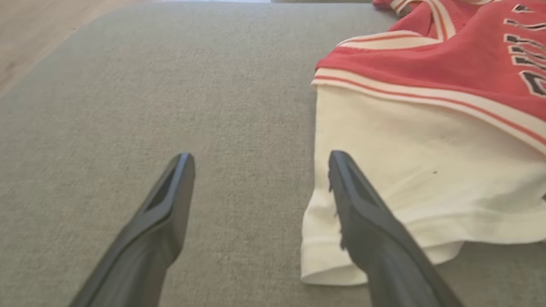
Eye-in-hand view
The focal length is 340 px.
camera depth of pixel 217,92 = 25.4 centimeters.
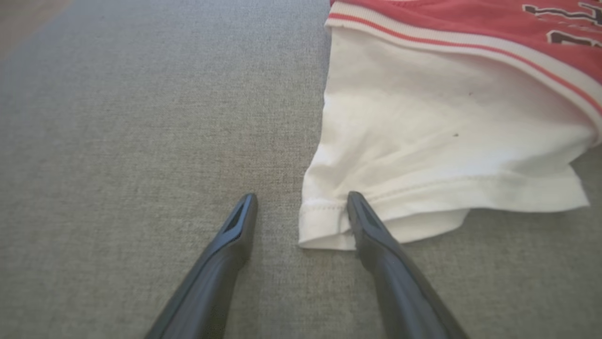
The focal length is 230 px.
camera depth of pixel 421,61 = 11.1 centimeters.
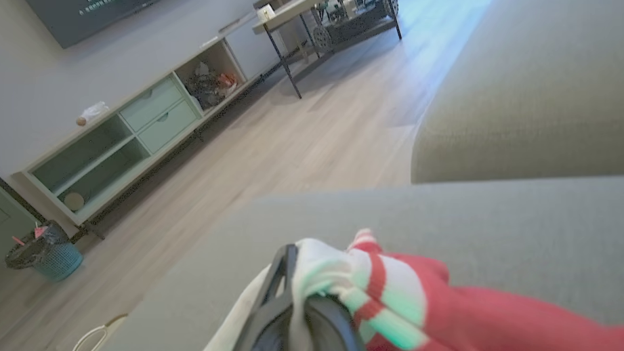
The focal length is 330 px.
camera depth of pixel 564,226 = 22.5 centimeters.
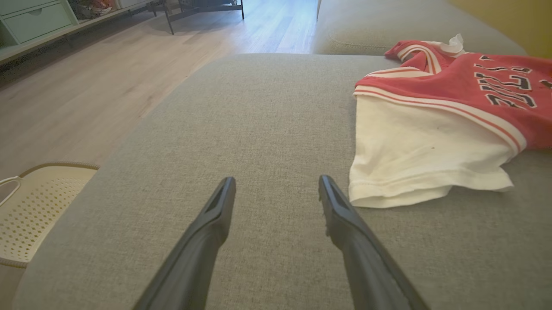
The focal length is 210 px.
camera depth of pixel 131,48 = 140.1 centimeters.
